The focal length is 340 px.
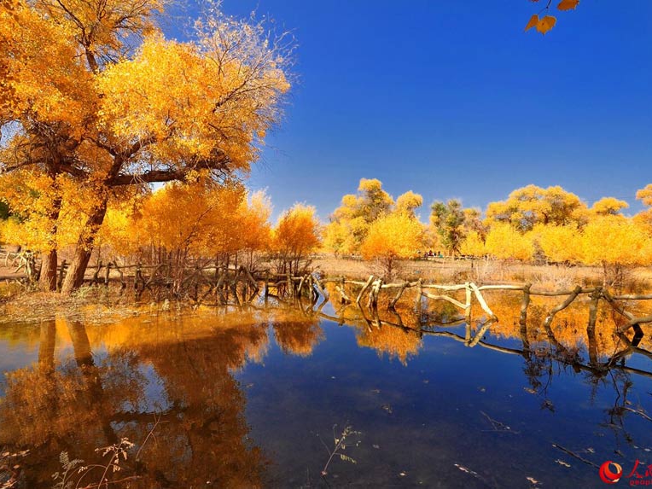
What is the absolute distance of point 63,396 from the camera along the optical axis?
5.16 metres

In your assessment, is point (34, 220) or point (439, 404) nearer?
point (439, 404)

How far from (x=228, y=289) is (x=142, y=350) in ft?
31.7

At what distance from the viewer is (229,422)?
4.65 m

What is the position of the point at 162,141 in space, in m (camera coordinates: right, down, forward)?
(-6.10, -3.85, 12.52)

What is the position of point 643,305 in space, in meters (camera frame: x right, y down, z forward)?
(14.45, 2.81, 15.60)

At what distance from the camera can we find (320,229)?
29.5 m

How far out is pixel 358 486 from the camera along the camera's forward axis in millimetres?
3463

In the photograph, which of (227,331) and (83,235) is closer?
(227,331)

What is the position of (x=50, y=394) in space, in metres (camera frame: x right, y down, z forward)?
(-4.31, 2.35, 5.22)

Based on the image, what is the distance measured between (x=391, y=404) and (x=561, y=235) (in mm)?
34891

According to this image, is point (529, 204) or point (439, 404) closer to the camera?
point (439, 404)

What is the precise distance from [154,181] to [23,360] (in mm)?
9208

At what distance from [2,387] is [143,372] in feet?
6.68

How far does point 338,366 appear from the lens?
7.40m

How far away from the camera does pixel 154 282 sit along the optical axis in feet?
51.2

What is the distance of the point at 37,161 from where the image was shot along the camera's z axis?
13604 millimetres

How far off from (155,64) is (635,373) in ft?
50.2

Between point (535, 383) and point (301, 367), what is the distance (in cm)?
458

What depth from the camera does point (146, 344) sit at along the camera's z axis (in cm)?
810

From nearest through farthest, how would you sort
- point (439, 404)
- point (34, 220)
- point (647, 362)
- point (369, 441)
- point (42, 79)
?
point (369, 441)
point (439, 404)
point (647, 362)
point (42, 79)
point (34, 220)

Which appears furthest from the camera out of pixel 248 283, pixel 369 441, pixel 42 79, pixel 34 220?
pixel 248 283

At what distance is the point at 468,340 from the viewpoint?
31.1ft
